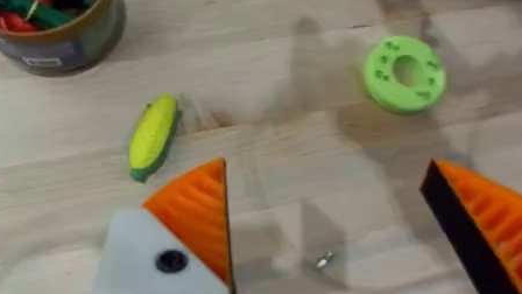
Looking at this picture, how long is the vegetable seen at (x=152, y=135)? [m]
That's around 0.09 meters.
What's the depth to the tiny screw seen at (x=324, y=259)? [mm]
It's about 426 millimeters away.
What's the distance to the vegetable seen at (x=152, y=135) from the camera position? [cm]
Close to 40 centimeters.
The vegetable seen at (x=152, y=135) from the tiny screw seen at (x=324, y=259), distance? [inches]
Looks like 8 inches.
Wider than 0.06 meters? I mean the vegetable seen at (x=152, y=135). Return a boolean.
False
